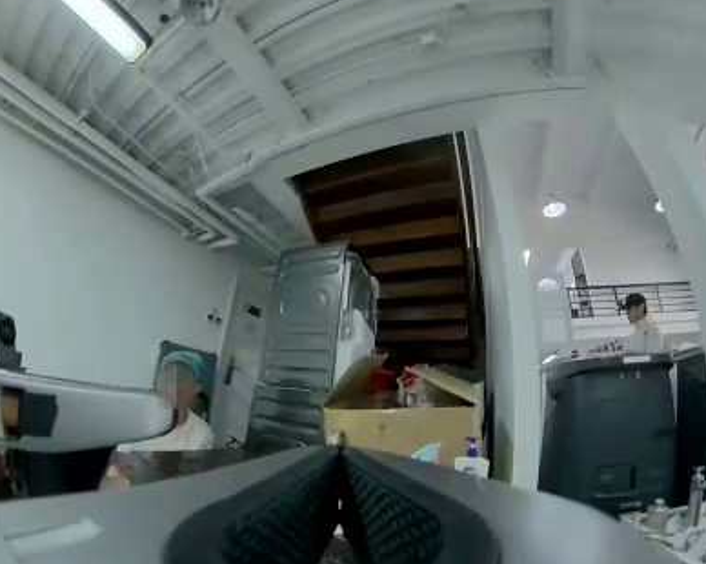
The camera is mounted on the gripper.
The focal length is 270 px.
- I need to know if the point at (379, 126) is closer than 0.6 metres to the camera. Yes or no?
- No
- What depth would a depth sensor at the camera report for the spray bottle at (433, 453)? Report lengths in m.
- ~0.49 metres
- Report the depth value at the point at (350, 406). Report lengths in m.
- ~1.06 metres
